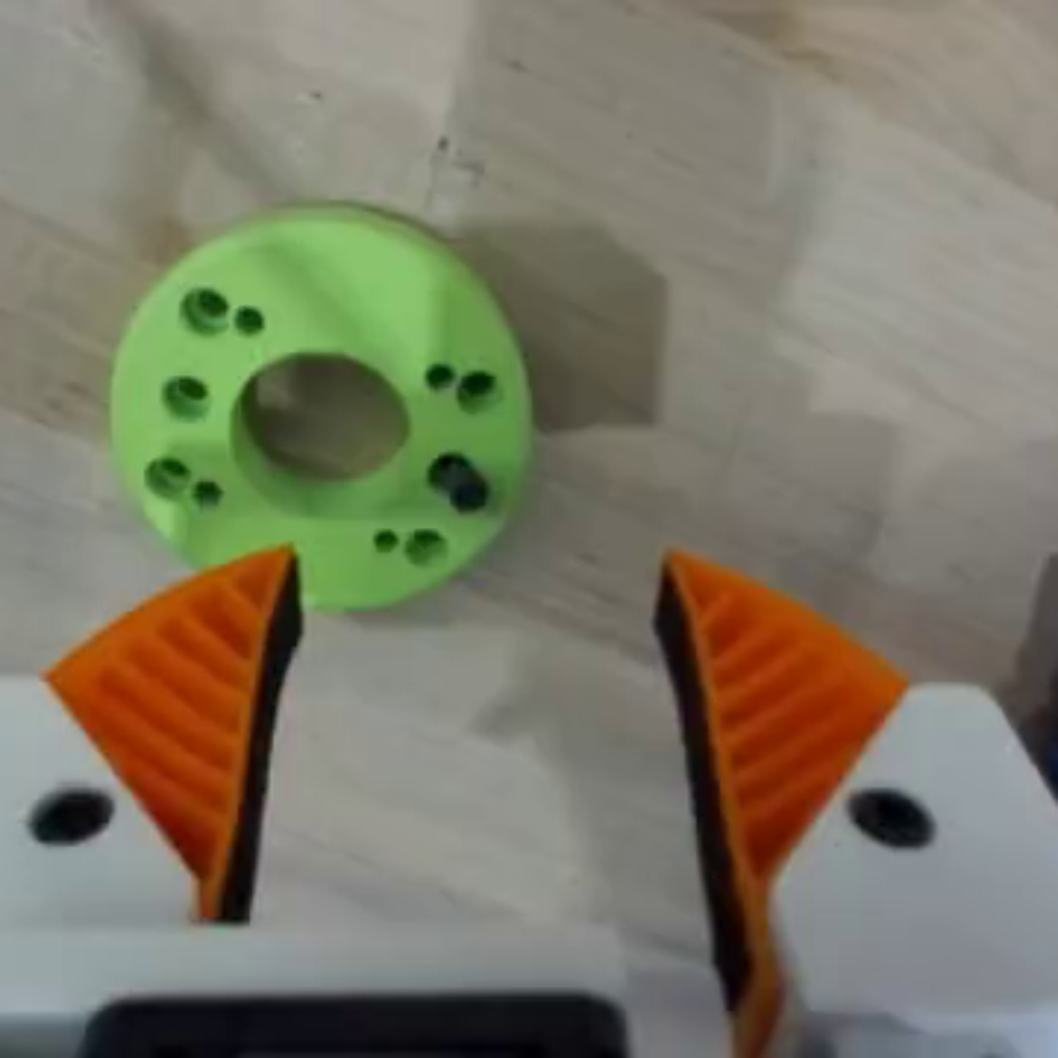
Question: need width of the lime-green round disc near (324, 280)
[mm] Number only.
Answer: 88

